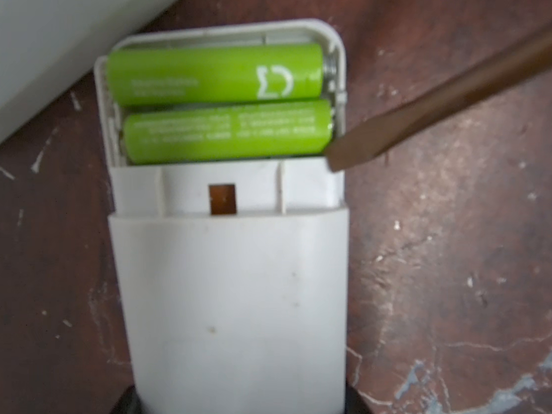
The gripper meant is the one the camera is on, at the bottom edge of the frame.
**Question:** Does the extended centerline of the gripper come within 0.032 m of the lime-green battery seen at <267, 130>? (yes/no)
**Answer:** no

